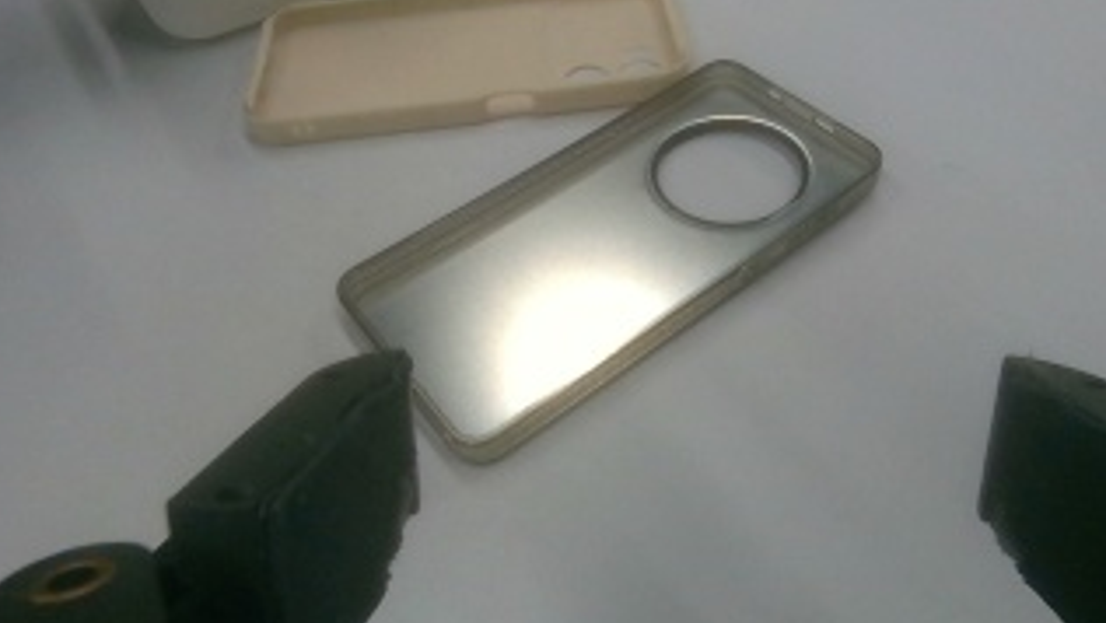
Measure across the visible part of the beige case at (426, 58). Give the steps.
Physical size: about 16.9 cm
Endpoints: (253, 78), (680, 30)
Apparent size = sqrt((680 - 253)^2 + (78 - 30)^2) = 430 px
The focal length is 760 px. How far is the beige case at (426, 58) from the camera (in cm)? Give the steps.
Depth = focal length * physical size / apparent size = 760 * 16.9 / 430 = 29.9 cm
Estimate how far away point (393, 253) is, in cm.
24.4
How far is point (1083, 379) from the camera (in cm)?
8.6
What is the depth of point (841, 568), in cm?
18.0
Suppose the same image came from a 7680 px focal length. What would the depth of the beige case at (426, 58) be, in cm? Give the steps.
Depth = focal length * physical size / apparent size = 7680 * 16.9 / 430 = 301.8 cm
